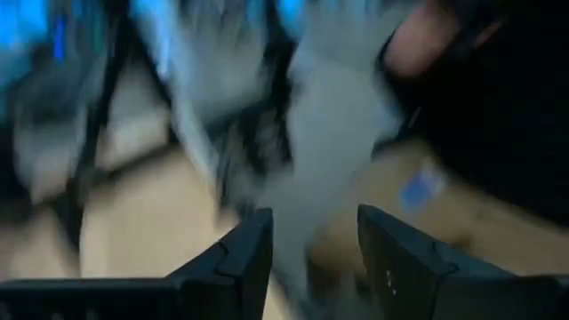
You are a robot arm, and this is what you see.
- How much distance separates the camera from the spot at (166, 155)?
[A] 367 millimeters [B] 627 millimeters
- B
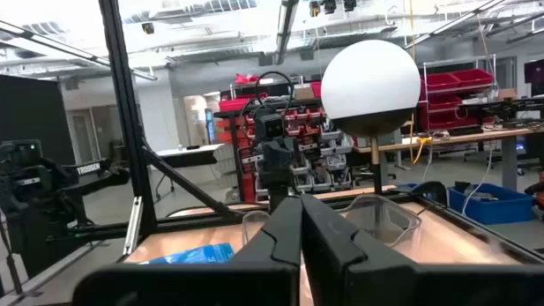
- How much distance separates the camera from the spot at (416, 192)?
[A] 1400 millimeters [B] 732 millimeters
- B
